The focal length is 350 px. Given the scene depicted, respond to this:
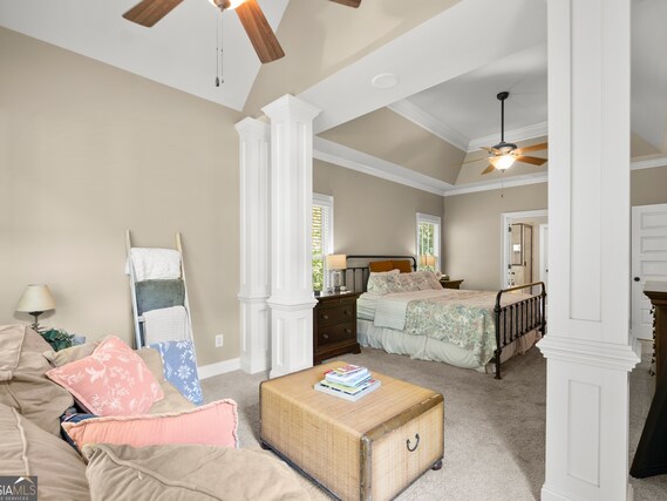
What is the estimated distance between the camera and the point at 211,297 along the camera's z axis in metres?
3.69

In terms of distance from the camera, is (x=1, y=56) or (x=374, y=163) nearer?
(x=1, y=56)

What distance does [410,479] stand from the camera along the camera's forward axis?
182cm

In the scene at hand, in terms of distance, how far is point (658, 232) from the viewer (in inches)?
197

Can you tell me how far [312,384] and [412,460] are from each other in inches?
27.8

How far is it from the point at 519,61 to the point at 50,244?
4.76 meters

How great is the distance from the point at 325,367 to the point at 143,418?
5.35 ft

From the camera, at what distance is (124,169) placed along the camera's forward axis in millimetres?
3120

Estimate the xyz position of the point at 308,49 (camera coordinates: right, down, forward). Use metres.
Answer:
(-0.21, -1.74, 3.00)

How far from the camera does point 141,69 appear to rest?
10.4ft

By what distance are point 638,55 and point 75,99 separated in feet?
15.6

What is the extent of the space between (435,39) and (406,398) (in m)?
2.32

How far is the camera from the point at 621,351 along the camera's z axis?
4.90 feet

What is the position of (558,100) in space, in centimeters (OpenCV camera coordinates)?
(109, -73, 166)

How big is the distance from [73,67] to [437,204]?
6.38 meters

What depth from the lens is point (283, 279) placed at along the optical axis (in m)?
3.29

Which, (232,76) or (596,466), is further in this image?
(232,76)

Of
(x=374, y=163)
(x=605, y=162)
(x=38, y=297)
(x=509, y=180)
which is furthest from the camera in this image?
(x=509, y=180)

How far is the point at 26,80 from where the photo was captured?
2661 mm

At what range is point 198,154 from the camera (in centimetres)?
359

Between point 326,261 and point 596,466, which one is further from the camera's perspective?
point 326,261

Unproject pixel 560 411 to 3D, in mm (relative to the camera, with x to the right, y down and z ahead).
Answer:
(1097, 775, 1656)

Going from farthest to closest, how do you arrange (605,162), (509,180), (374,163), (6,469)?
(509,180) → (374,163) → (605,162) → (6,469)
